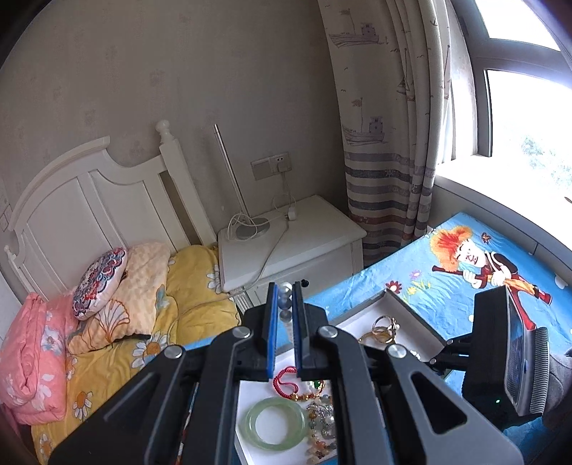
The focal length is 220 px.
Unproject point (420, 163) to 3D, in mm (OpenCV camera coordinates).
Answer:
(377, -194, 521)

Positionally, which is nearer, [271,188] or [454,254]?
[454,254]

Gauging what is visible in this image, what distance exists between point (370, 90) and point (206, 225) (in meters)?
0.841

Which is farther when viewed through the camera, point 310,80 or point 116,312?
point 310,80

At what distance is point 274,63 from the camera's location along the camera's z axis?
0.734m

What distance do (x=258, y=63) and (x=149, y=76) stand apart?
1.512 ft

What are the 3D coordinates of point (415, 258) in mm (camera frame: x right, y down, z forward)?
(255, 51, 381)

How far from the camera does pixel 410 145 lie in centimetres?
58.2

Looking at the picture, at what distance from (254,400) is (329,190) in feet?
3.244

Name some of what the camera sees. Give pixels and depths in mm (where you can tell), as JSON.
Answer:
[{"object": "curtain", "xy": [386, 106], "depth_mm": 605}, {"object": "pearl necklace", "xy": [285, 288]}, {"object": "white nightstand", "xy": [290, 247], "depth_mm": 758}, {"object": "white jewelry tray", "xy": [408, 315], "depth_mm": 272}]

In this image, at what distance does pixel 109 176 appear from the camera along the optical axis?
695mm

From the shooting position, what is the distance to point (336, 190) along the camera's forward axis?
109.2 cm

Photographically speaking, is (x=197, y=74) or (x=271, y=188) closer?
(x=197, y=74)

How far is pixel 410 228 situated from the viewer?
650mm

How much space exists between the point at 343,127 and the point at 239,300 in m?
0.714

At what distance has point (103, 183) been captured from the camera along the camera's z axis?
69.4 centimetres

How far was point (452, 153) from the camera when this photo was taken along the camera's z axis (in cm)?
59.0

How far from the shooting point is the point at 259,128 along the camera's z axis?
0.858 m
